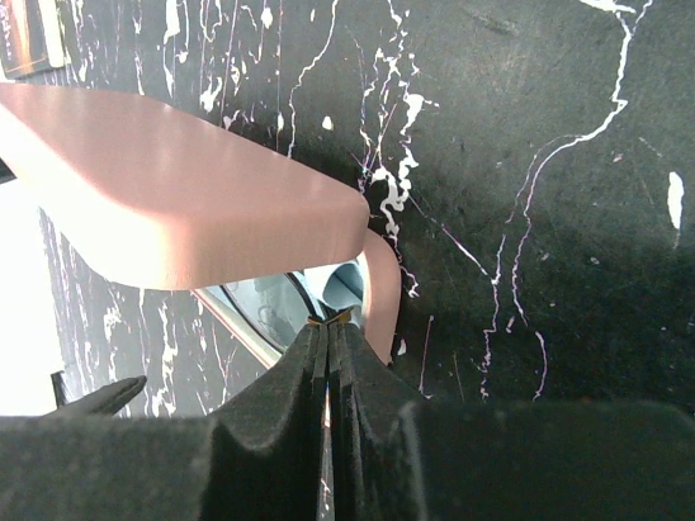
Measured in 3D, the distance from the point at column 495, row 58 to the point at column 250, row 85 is 0.107 m.
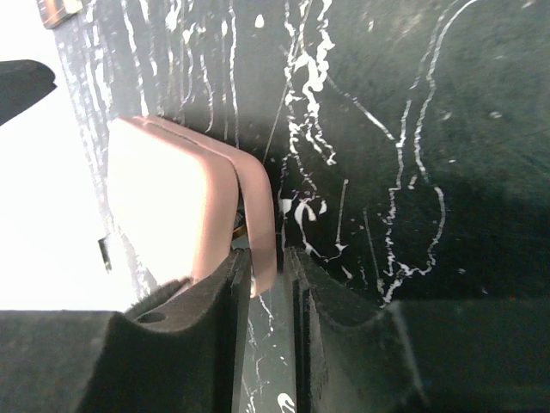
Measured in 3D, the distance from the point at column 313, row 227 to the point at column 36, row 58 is 0.596 m.
